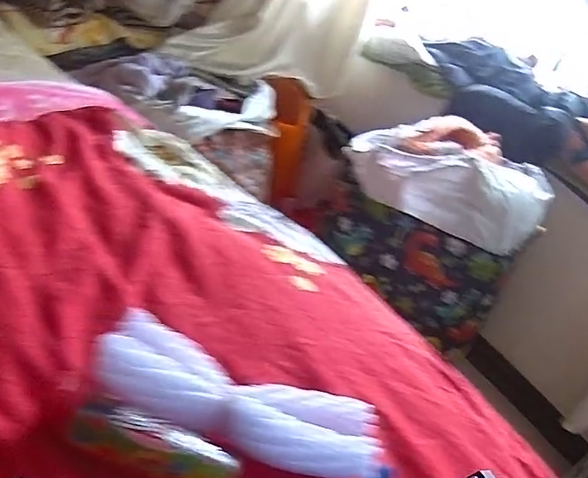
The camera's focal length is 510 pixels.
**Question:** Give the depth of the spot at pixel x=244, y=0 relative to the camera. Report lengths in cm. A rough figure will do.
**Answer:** 156

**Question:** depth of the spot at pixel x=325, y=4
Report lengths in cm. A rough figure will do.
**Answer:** 159

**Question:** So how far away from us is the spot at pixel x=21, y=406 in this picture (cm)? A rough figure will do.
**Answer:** 21

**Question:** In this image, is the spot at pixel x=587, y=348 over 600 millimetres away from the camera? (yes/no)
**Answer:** yes

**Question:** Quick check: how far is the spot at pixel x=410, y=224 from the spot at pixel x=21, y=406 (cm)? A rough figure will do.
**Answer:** 102

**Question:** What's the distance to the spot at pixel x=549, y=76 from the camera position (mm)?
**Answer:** 1514

